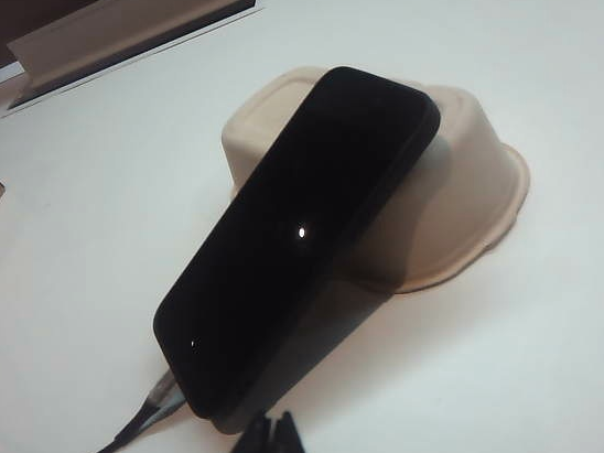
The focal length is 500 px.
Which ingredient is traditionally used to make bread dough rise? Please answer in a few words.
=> Yeast, typically baker's yeast
Which one's nearer, point column 207, row 403 or point column 72, row 31?
=> point column 207, row 403
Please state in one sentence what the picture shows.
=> A black smartphone with a cable attached leans against an upturned beige container on a white surface.
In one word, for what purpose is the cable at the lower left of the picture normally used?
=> Charging
Tell me the distance from the viewpoint to point column 488, row 152. (Unit: centimeters)
=> 23.3
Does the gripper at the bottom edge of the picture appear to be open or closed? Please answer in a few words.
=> It appears closed.
Judge whether the phone near column 294, row 251 lies more than 10 centimetres away from the camera.
=> yes
